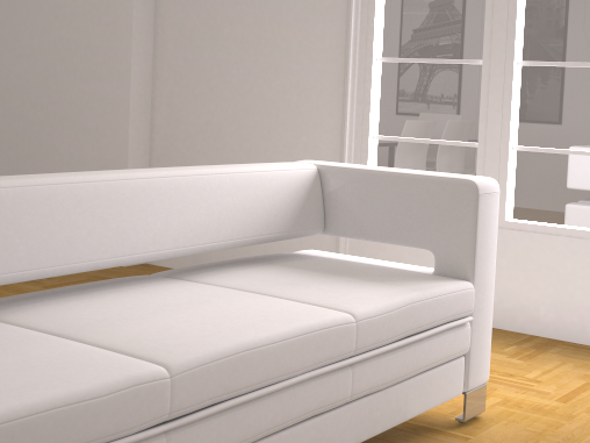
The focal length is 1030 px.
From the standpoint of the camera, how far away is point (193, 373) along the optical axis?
233 cm

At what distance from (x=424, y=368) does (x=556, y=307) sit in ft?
6.00

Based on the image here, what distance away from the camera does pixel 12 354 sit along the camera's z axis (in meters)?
2.28

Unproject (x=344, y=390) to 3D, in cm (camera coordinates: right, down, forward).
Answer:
(14, 46, 287)

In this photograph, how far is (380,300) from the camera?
120 inches

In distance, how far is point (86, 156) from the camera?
6424mm

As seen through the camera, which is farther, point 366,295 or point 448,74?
point 448,74

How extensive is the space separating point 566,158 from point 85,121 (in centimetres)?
304

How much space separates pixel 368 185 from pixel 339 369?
1009 mm

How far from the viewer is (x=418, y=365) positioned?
3.21 meters

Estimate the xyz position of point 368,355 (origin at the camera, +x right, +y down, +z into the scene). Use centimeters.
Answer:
(21, 38, 294)

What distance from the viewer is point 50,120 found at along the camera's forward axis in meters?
6.60

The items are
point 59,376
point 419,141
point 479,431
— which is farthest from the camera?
point 419,141

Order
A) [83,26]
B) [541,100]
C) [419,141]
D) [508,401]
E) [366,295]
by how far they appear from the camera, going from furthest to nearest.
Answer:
[83,26]
[419,141]
[541,100]
[508,401]
[366,295]

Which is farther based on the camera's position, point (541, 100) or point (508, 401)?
point (541, 100)

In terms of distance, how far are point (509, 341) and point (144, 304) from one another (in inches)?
97.2

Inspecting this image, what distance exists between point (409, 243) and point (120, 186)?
1117 mm

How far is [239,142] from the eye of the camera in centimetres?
593

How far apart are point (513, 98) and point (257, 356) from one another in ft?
9.31

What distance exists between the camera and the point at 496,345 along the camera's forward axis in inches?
186

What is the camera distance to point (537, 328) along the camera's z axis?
4.95m

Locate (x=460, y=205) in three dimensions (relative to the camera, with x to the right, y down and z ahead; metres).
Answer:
(0.56, -0.06, 3.49)
